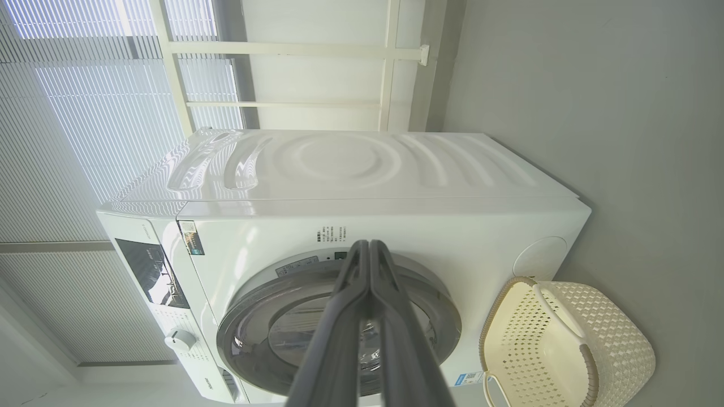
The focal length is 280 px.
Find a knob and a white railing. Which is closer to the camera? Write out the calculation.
Knob: at (179, 340), depth ≈ 59.9 cm
White railing: at (388, 52), depth ≈ 116.0 cm
Compare the depths: 59.9 < 116.0
Closer: knob
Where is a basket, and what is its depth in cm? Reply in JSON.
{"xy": [567, 352], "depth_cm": 57.6}
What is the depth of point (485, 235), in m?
0.488
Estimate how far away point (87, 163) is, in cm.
140.3
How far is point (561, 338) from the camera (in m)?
0.589
